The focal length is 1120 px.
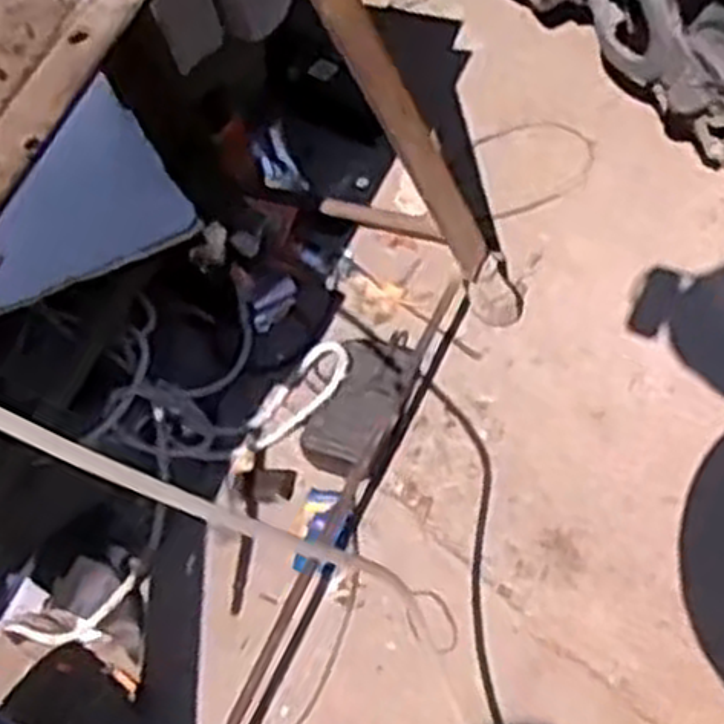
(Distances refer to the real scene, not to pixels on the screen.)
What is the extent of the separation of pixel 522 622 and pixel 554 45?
0.91m

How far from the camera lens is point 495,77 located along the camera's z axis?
1695mm

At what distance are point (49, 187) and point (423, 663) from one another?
0.66 meters

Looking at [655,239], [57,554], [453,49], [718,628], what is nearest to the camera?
[718,628]

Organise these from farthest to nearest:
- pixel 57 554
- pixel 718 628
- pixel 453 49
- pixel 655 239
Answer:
pixel 453 49 > pixel 655 239 > pixel 57 554 > pixel 718 628

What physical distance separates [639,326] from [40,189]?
2.468 feet

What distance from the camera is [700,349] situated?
140.9 centimetres

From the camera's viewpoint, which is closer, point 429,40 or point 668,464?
point 668,464

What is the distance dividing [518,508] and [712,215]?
508 millimetres

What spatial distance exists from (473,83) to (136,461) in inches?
30.14

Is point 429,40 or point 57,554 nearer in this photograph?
point 57,554

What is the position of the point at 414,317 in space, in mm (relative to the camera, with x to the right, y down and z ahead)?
(71, -59, 1510)

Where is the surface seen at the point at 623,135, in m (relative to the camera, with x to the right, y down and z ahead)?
(0.382, -0.330, 1.631)

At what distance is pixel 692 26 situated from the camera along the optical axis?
4.632 ft

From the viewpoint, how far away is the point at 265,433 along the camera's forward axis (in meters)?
1.42

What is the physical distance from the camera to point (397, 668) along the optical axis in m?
1.26

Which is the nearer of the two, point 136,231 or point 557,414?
point 136,231

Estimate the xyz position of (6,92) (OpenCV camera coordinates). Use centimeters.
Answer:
(-25.6, -19.4, 84.3)

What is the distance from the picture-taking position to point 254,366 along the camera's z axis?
59.58 inches

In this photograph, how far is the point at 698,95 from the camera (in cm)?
139.8

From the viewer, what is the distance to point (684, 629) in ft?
4.03

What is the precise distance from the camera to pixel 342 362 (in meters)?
1.42

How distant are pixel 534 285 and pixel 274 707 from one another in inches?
25.35
